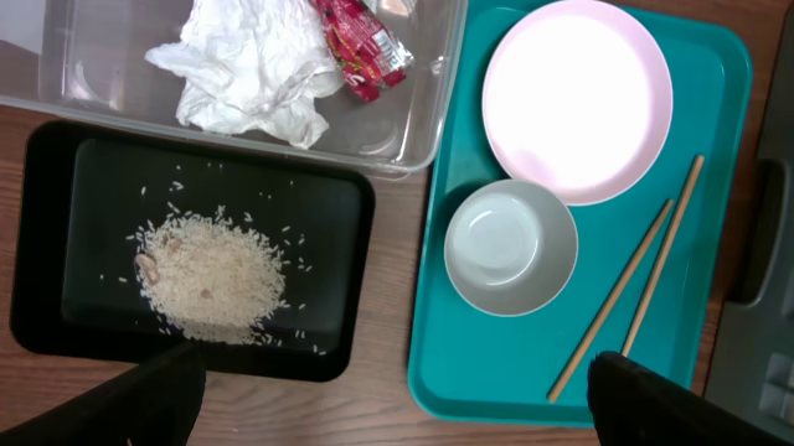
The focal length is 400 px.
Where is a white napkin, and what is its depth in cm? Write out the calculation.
Pixel: (252, 57)
Endpoints: (158, 47), (342, 81)
Size in pixels = sqrt((342 - 158)^2 + (81 - 47)^2) = 187 px
Physical size ≈ 15.4 cm
Depth = focal length * physical size / size in pixels = 400 * 15.4 / 187 = 32.9 cm
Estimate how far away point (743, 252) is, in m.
0.431
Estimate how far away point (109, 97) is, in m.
0.341
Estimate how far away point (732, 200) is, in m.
0.423
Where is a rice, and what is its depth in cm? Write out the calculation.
Pixel: (216, 291)
Endpoints: (156, 271), (283, 288)
Size in pixels = sqrt((283 - 156)^2 + (288 - 271)^2) = 128 px
Physical size ≈ 11.3 cm
Depth = focal length * physical size / size in pixels = 400 * 11.3 / 128 = 35.3 cm
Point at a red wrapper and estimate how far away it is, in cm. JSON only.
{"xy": [374, 56], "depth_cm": 34.1}
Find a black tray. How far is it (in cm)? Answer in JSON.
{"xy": [81, 314], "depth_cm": 35.9}
